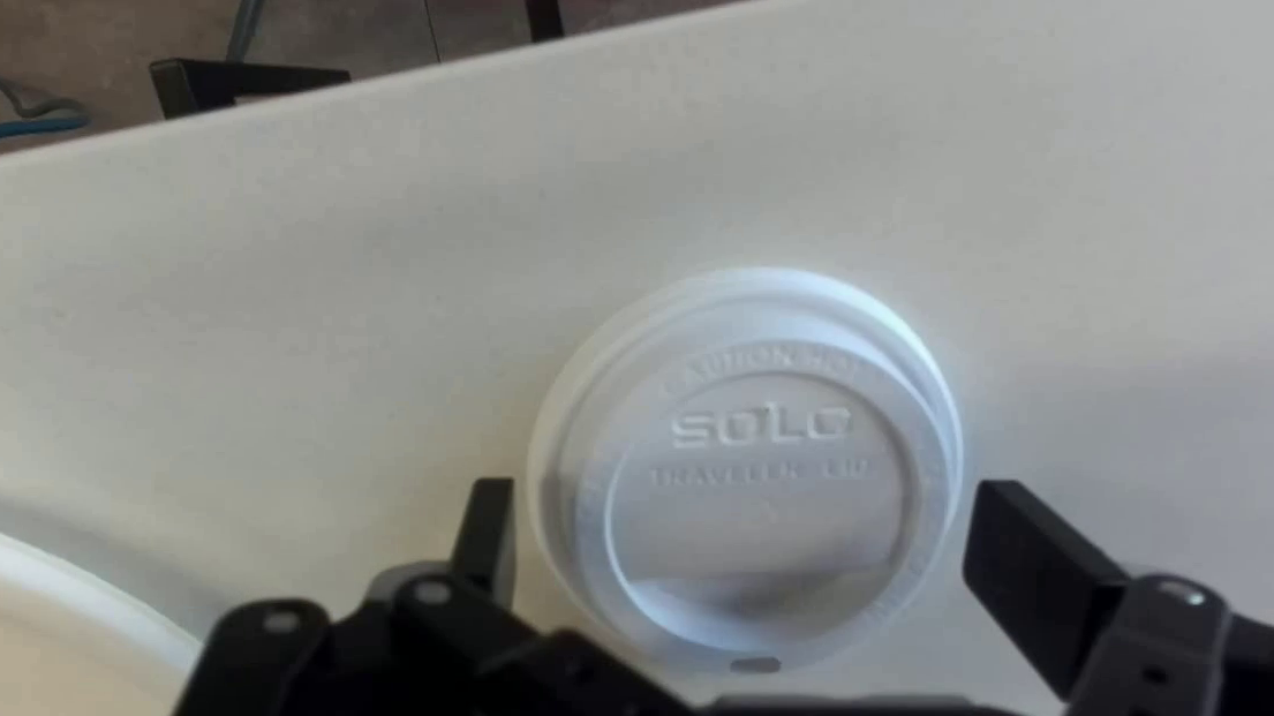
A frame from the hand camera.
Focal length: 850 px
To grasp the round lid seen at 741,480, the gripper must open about 0.089 m.
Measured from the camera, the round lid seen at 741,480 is 0.175 m away.
